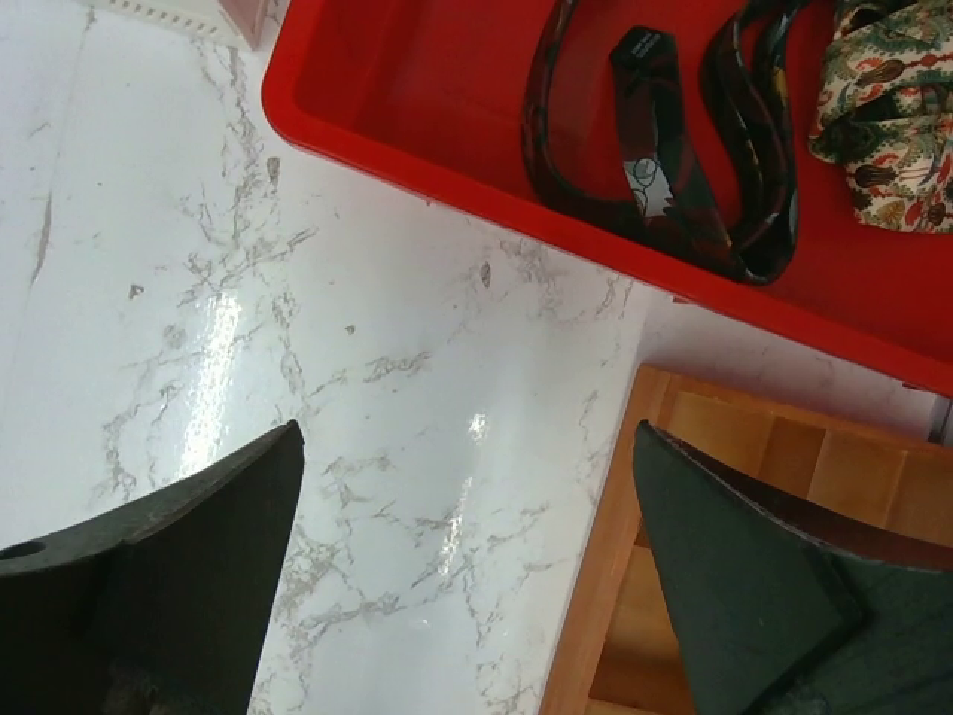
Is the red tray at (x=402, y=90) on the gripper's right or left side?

Left

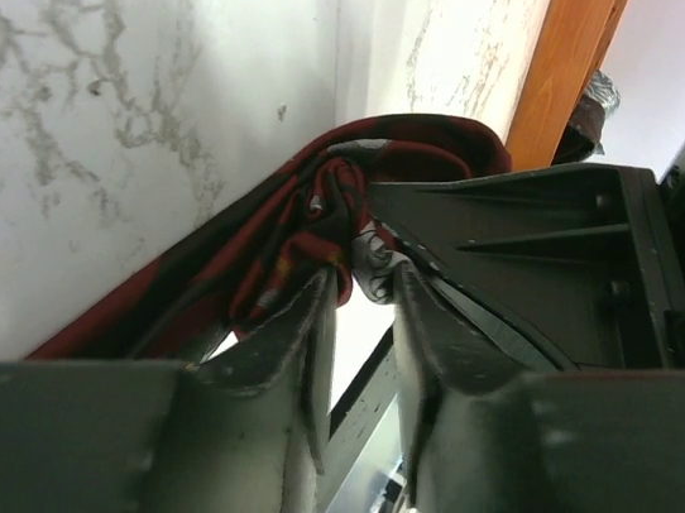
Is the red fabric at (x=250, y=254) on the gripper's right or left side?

Left

